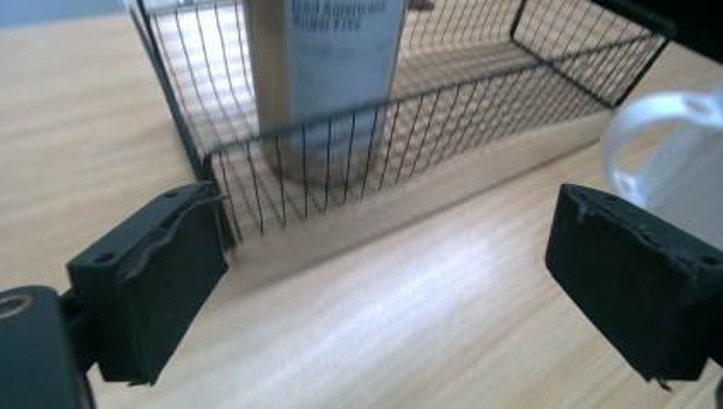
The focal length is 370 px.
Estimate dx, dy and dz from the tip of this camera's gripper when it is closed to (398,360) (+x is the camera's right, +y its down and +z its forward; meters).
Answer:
(0.009, 0.077, 0.076)

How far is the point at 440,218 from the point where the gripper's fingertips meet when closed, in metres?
0.142

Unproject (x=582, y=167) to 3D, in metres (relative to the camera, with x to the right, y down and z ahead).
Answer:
(0.175, -0.029, 0.292)

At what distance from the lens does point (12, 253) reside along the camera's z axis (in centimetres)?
20.6

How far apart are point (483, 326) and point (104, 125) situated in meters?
0.298

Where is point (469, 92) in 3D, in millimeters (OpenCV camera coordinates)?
(100, -104, 343)

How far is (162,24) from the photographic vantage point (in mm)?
379

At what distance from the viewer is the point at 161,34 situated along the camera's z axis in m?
0.353

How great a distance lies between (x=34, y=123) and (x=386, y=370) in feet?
0.996

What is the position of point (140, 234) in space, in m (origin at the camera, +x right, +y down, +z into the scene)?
(-0.041, 0.005, 0.068)

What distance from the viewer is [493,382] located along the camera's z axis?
18.4cm

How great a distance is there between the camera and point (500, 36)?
0.423 meters

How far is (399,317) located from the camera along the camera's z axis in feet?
0.660

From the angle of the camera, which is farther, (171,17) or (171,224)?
(171,17)

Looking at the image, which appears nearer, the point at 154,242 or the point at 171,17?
the point at 154,242

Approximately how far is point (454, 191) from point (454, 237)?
4.0 cm

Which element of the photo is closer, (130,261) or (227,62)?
(130,261)

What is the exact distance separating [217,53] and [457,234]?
28.0 centimetres

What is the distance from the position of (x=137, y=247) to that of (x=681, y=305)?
93mm

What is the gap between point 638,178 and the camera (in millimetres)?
246

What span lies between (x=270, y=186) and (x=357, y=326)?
0.111 meters

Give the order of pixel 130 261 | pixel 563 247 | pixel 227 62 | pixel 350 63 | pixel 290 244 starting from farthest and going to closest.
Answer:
pixel 227 62, pixel 290 244, pixel 350 63, pixel 563 247, pixel 130 261

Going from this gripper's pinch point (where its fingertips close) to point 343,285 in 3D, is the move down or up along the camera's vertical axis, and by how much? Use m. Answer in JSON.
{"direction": "down", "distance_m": 0.044}

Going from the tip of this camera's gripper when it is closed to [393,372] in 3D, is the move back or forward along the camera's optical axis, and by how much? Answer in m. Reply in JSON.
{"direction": "forward", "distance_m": 0.072}

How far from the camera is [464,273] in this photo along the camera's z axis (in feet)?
0.730

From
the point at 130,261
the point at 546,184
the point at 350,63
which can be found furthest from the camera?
the point at 546,184

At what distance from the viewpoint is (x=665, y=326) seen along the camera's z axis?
2.49 inches
